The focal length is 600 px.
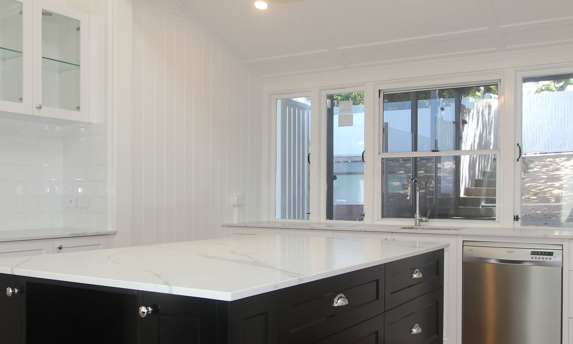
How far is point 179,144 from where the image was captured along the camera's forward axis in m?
4.18

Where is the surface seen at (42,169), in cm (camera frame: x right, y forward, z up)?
(-152, 373, 1)

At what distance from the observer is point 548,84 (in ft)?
13.2

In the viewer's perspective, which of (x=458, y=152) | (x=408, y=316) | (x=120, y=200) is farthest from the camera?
(x=458, y=152)

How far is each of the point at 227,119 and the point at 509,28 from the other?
2.12 metres

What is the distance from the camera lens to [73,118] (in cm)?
356

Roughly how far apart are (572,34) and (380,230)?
1719 mm

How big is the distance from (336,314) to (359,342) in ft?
0.70

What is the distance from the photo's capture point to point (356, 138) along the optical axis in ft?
15.7

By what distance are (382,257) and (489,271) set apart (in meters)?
1.64

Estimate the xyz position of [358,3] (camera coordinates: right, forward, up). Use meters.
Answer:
(0.46, 3.96, 1.09)

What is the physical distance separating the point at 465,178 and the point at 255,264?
9.31ft

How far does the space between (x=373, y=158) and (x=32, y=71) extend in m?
2.50

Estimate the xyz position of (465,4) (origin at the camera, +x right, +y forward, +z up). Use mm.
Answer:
(1099, 3760, 1021)

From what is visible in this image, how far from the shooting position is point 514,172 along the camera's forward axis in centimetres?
405

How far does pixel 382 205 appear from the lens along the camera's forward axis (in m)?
4.60

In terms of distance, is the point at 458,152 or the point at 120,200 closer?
the point at 120,200

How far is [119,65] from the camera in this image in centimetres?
369

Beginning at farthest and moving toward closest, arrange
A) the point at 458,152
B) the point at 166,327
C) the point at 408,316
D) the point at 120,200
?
the point at 458,152
the point at 120,200
the point at 408,316
the point at 166,327

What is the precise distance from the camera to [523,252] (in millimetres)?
3410

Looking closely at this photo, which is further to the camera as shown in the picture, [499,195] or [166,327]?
[499,195]

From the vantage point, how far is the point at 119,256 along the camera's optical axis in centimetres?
202
